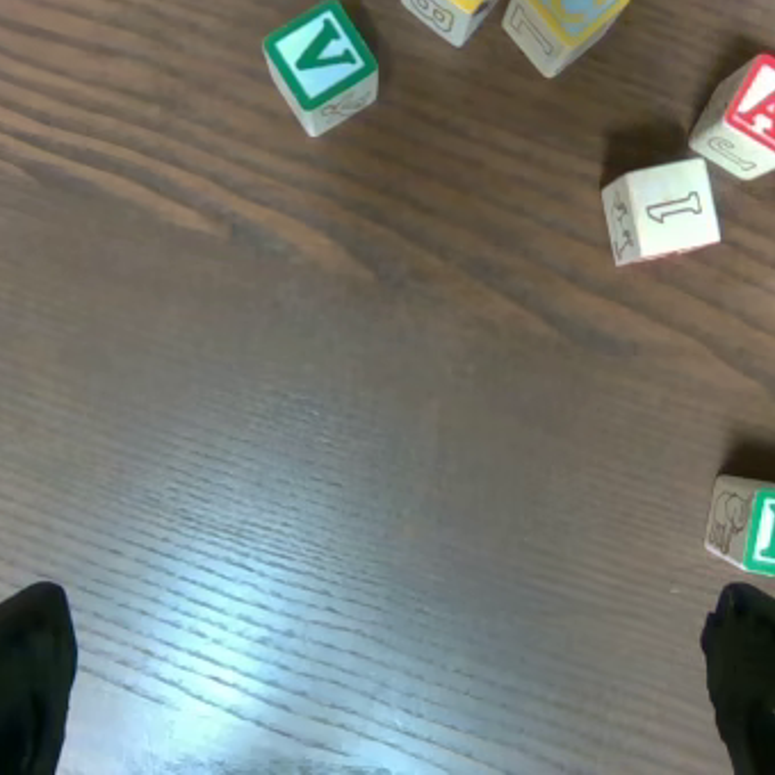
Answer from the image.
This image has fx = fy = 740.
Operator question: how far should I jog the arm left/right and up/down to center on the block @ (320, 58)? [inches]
1 to the left and 2 up
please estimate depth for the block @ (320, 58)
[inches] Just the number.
10
